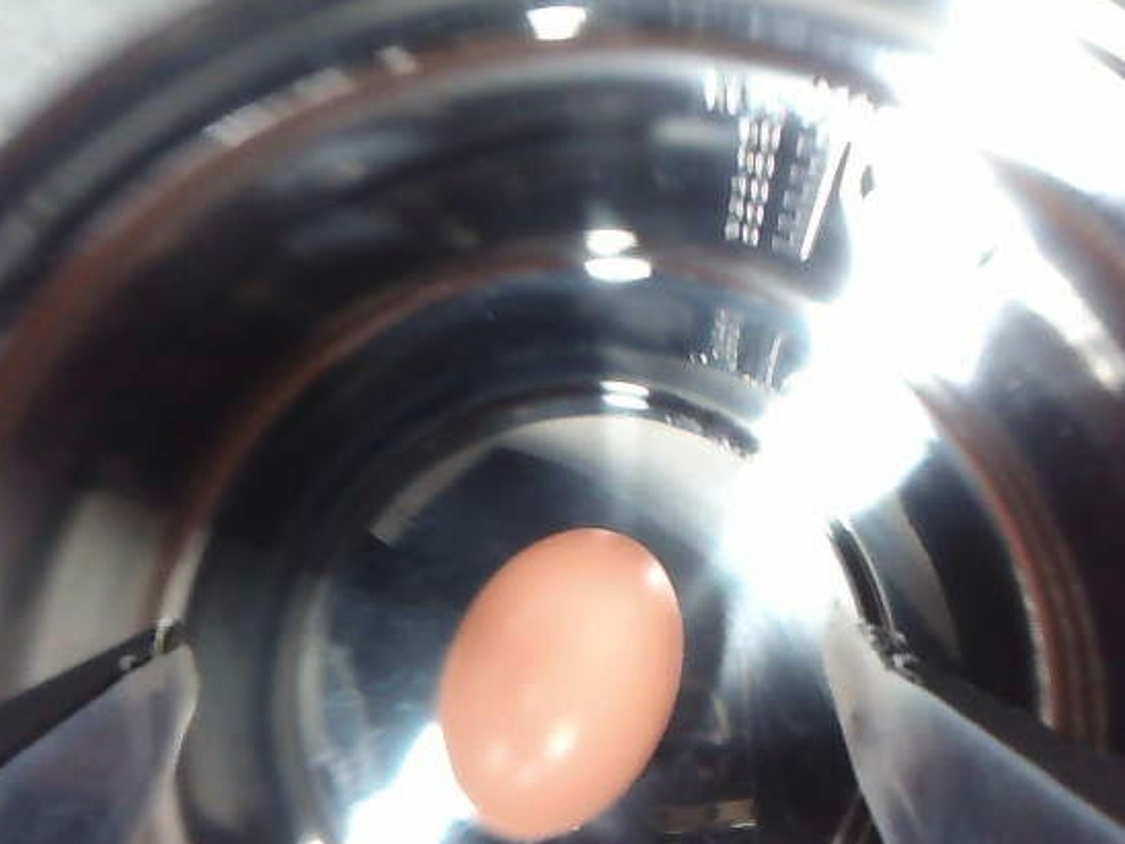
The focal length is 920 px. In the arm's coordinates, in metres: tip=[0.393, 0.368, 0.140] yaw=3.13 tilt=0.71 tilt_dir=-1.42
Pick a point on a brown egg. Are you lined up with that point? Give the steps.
Brown egg: pixel (557, 695)
Going straight down, the gripper lands at: (533, 665)
Gap right in the image ≈ 0.004 m
Gap up in the image ≈ -0.005 m
Image right, in the arm's axes = (cos(yaw), sin(yaw)) = (cos(3.13), sin(3.13)) = (-1.000, 0.012)
Image up, in the arm's axes = (-sin(yaw), cos(yaw)) = (-0.012, -1.000)
Move = gap right * image right + gap up * image up = 0.004 * (-1.000, 0.012) + (-0.005) * (-0.012, -1.000) = (-0.004, 0.005) m
New position = tip + move = (0.393, 0.368) + (-0.004, 0.005) = (0.389, 0.373) m
Length of the move = sqrt((-0.004)^2 + 0.005^2) = 0.006 m
Lined up (within 0.02 m)? 0.006 < 0.02, so yes
